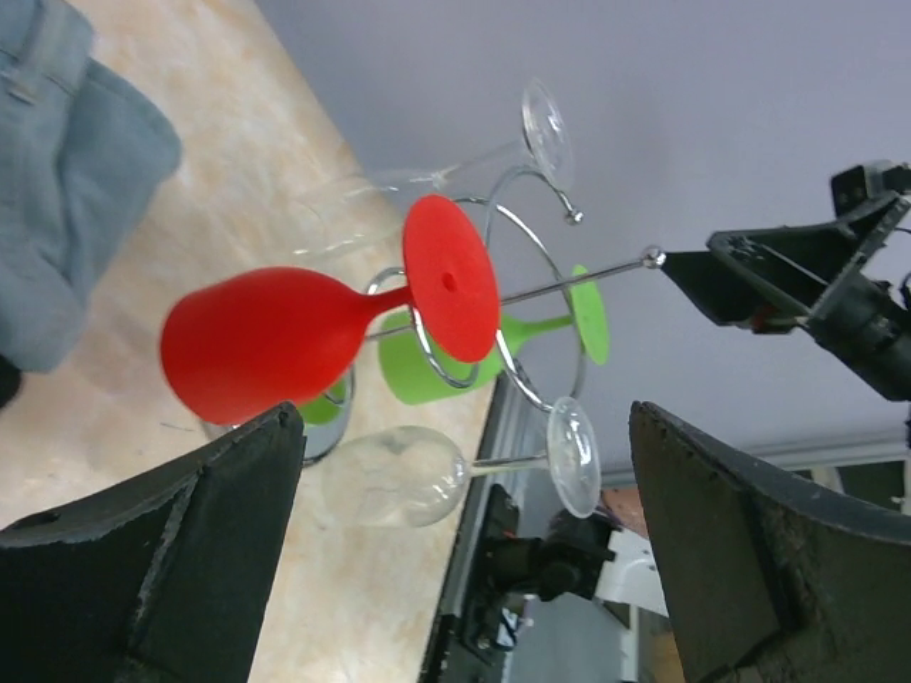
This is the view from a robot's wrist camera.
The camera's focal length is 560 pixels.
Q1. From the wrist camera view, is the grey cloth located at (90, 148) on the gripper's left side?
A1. Yes.

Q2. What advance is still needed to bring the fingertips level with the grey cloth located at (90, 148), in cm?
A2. Approx. 20.7 centimeters.

